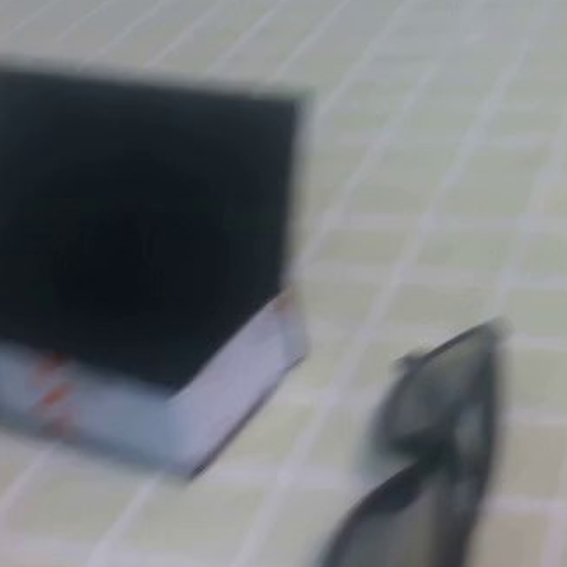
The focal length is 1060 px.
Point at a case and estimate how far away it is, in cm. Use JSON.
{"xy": [113, 251], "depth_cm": 42.2}
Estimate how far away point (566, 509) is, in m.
0.36
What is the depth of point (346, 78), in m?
0.68
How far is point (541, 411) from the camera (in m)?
0.40
